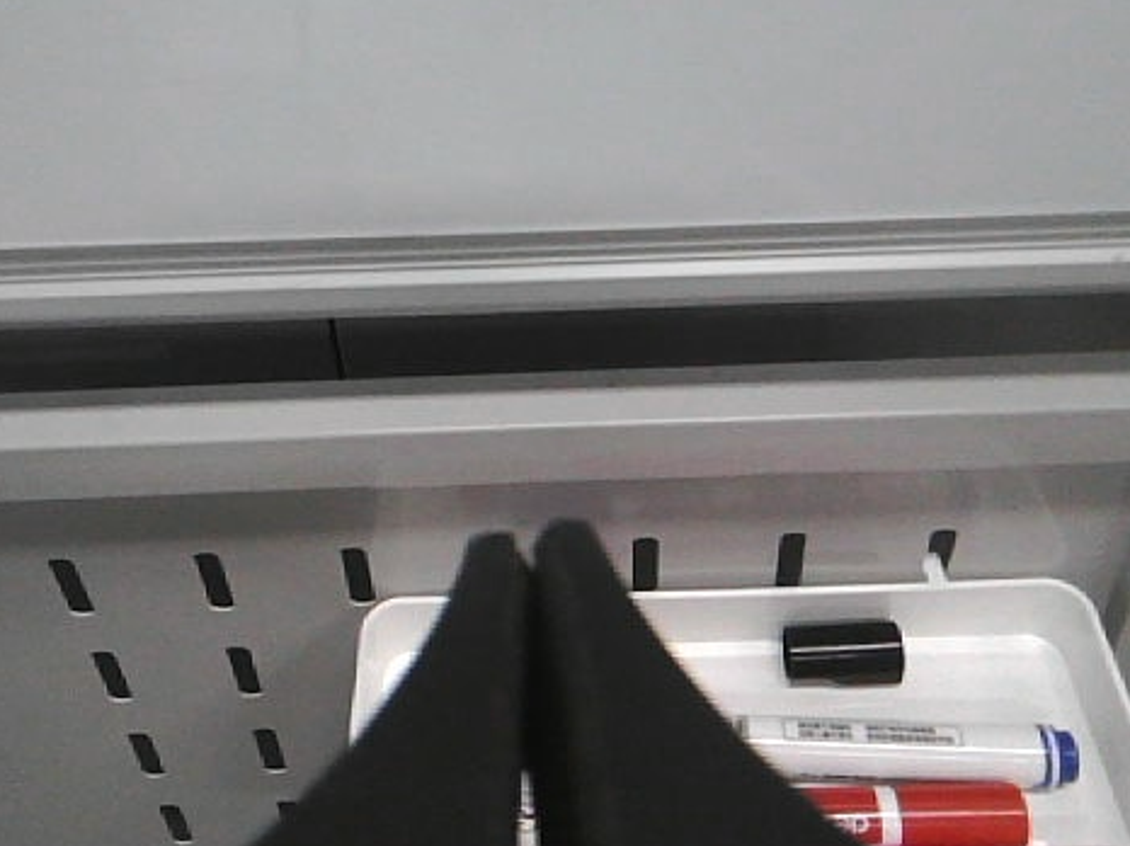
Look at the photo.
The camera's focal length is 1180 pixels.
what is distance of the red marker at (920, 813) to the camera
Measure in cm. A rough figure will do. That's 28 cm.
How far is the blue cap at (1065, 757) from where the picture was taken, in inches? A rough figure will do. It's roughly 12 in from the lens.
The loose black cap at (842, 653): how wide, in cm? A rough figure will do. Roughly 2 cm.
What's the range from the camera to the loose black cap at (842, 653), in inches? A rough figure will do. 13 in or so.
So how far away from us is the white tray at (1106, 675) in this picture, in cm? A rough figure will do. Close to 31 cm.
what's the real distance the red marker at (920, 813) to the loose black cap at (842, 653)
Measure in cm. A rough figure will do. I'd say 5 cm.
